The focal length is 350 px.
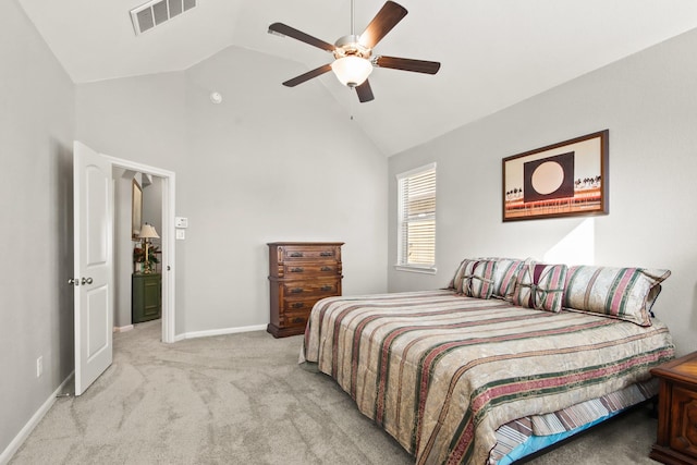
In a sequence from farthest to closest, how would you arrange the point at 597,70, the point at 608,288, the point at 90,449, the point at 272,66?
the point at 272,66
the point at 597,70
the point at 608,288
the point at 90,449

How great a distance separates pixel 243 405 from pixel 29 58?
2709 millimetres

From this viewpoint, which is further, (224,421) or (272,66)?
(272,66)

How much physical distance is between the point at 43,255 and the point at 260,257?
244cm

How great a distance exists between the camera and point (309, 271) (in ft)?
14.7

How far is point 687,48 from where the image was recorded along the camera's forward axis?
7.79 feet

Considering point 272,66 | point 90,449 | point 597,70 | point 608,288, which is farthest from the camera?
point 272,66

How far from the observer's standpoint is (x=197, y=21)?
3.39m

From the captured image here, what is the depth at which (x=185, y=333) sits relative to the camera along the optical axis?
13.7 feet

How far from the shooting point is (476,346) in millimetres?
1673

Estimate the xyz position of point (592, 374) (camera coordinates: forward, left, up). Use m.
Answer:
(1.83, -1.28, -0.74)

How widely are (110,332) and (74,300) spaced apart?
2.33 feet

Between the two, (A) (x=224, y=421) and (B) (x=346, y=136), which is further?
(B) (x=346, y=136)

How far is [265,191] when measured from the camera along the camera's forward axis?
15.5 feet

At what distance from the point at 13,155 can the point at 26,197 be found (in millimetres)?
286

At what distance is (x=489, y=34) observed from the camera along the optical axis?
3057 mm

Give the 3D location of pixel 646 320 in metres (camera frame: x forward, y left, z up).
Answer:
(2.23, -1.89, -0.56)

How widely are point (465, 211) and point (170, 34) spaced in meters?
3.55

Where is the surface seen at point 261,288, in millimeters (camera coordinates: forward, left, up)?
(4668, 1152, -739)

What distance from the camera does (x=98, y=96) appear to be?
10.6 feet

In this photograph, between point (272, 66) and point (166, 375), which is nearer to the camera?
point (166, 375)

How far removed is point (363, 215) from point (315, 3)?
111 inches

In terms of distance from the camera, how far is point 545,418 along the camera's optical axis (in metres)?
1.61
